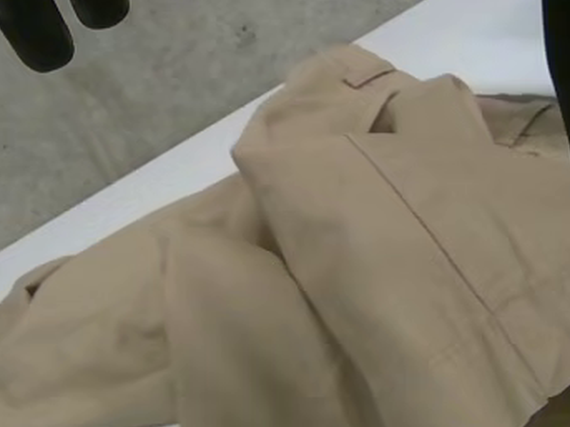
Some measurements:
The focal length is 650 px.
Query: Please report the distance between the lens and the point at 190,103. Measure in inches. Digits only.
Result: 29.0
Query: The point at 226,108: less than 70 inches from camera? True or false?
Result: True
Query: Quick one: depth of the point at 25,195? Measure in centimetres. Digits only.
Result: 66.7
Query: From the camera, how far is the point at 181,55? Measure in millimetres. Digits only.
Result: 720
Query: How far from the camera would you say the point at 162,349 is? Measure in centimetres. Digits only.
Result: 33.6
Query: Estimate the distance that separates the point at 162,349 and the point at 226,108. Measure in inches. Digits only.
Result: 18.4
